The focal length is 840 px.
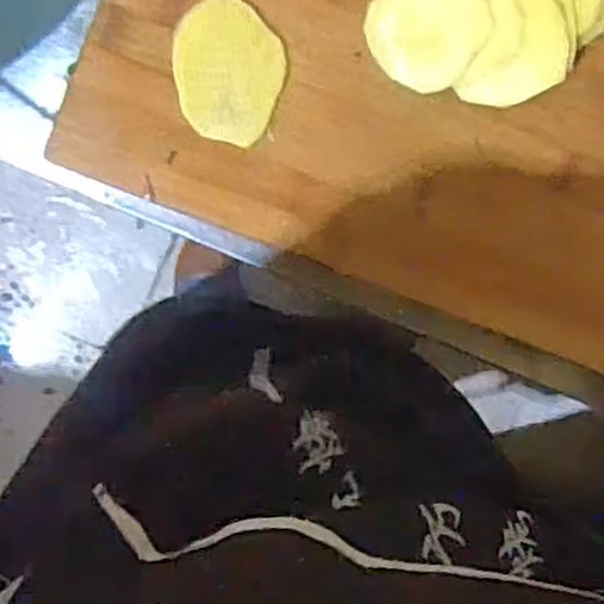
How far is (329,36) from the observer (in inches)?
17.45

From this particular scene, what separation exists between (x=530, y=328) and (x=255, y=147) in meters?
0.186

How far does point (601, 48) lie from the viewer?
1.463 feet

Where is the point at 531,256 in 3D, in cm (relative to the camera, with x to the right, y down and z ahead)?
(13.2, -2.6, 47.1)

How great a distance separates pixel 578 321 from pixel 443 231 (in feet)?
0.311

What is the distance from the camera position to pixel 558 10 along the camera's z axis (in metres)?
0.417

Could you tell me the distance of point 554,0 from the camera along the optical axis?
0.416m

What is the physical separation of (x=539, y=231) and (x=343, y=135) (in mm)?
124

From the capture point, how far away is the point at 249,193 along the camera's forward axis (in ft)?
1.497

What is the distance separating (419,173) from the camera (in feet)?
1.489

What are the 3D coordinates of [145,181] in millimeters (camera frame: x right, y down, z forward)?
(-82, -65, 452)

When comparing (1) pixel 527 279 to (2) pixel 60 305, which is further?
(2) pixel 60 305

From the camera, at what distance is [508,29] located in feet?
1.374

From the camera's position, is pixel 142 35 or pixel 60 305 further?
pixel 60 305

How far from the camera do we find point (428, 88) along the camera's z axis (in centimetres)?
43.6

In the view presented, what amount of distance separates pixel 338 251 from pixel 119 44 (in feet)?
0.523

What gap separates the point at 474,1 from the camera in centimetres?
41.8

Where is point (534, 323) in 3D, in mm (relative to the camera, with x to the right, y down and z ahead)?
(133, 12, 475)

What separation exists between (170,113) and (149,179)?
0.120ft

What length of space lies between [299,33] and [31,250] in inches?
40.18
